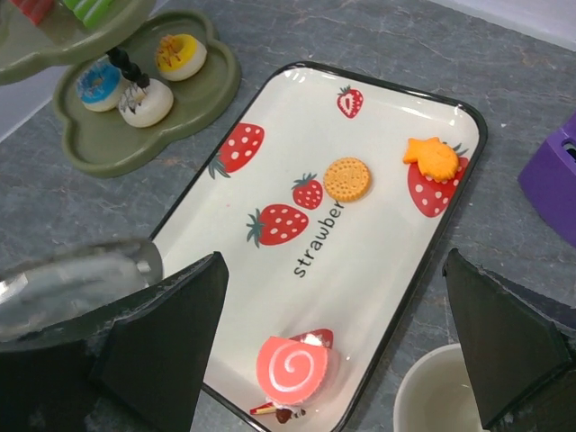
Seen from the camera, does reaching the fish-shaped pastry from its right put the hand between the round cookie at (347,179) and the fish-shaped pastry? No.
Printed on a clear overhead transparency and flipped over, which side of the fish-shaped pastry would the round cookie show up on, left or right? Right.
